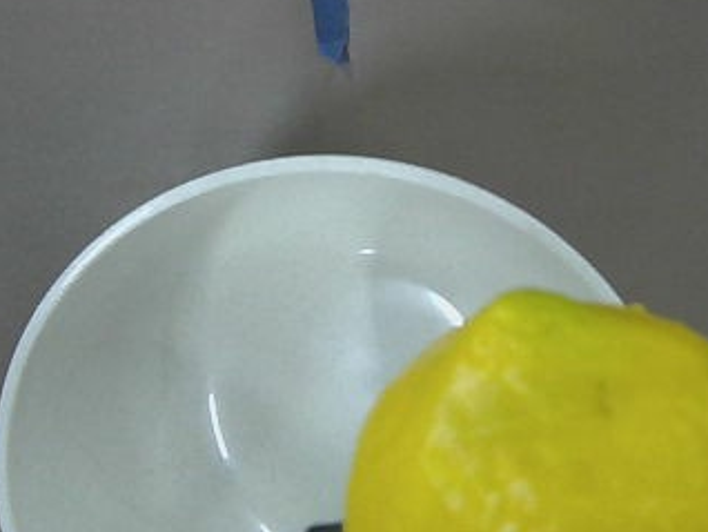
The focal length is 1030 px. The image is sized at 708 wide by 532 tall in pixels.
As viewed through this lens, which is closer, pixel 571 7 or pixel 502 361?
pixel 502 361

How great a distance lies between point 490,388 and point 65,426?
15.2 centimetres

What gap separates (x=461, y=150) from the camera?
0.913 ft

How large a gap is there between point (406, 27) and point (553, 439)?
0.165 meters

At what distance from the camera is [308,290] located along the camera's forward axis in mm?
290

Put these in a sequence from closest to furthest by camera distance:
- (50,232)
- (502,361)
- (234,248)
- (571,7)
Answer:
(502,361) < (571,7) < (234,248) < (50,232)

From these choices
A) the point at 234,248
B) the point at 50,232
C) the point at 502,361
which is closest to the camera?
the point at 502,361

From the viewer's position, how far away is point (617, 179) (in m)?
0.273

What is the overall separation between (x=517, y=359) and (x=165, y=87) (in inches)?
6.95

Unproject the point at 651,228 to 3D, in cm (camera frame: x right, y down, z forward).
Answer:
(8.1, -1.0, 27.5)

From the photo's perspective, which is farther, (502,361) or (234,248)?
(234,248)

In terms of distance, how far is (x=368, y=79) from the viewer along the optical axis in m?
0.277

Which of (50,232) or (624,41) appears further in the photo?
(50,232)

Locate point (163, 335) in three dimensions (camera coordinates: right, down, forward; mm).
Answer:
(-50, 18, 287)

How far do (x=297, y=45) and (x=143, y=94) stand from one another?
45 mm

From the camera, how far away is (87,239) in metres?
0.304

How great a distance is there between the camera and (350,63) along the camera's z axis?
0.277 meters

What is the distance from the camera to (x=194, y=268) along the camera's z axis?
0.925 feet

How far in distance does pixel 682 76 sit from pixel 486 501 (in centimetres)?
17.0

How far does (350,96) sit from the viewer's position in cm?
27.9

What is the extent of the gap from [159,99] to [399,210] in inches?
2.90

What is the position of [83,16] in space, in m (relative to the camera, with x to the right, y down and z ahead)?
(-0.072, -0.067, 0.285)

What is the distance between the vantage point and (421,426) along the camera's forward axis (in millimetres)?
141
